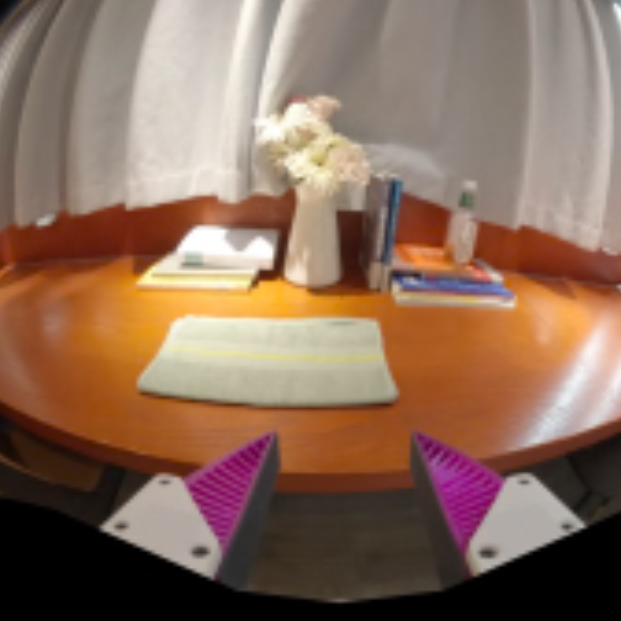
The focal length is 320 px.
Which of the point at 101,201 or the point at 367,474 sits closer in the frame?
the point at 367,474

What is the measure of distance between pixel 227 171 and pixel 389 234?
0.360 metres

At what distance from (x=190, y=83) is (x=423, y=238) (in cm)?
72.6

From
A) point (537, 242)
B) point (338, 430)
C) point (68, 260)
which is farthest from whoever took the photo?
point (68, 260)

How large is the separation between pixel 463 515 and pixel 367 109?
80.9cm

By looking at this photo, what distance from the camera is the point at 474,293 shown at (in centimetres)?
65.5

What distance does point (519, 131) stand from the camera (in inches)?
21.09

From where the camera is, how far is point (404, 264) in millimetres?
701

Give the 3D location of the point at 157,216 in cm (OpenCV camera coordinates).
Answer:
(-43.9, -26.3, 81.5)

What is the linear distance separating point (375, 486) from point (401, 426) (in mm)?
82

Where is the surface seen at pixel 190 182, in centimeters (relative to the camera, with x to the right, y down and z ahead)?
(-30.4, -31.3, 72.0)

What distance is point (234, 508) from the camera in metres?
0.088

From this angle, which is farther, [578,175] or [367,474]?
[578,175]

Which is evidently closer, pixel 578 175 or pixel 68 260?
pixel 578 175

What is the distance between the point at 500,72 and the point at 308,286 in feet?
2.324

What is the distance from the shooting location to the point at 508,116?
1.773 feet

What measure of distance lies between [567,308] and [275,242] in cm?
78.0

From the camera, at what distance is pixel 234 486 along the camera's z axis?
101 mm

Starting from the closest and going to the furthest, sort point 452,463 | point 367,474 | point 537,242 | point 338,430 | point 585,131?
point 452,463 → point 367,474 → point 338,430 → point 585,131 → point 537,242

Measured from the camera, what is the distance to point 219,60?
59.0 centimetres

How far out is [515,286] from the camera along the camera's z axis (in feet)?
2.481

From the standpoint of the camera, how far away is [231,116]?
21.62 inches

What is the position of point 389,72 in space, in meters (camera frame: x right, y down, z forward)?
(0.175, -0.575, 0.603)
